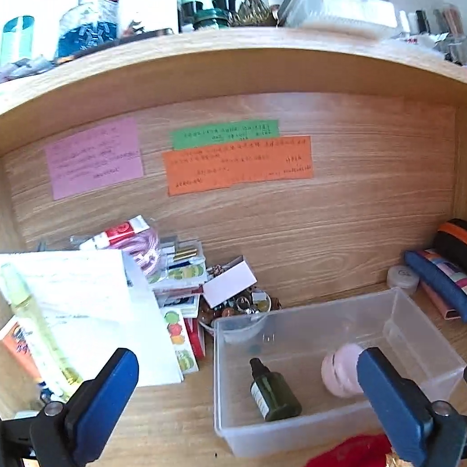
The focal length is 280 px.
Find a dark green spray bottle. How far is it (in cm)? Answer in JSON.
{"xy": [276, 394], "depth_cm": 26.8}
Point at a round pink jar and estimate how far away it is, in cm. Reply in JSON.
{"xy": [338, 376], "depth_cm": 25.9}
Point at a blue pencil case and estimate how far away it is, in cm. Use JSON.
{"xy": [455, 284], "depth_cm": 34.9}
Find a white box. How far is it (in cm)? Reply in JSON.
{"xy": [229, 282], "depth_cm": 35.8}
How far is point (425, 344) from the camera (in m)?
0.280
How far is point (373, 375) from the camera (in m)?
0.093
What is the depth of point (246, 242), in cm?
41.2
